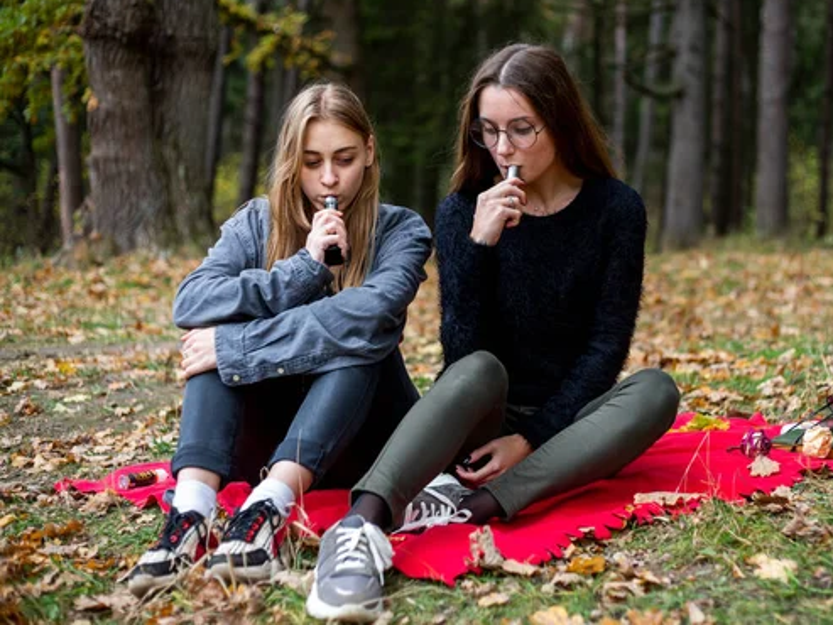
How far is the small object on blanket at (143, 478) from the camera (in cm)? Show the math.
Edge pixels: (117, 484), (169, 475)
Physical span ≈ 21.2 cm
Span in the image = √((169 - 117)² + (484 - 475)²) = 53 px
Focal length ≈ 940 px
Depth = focal length · physical span / span in the image = 940 · 21.2 / 53 = 376.0 cm
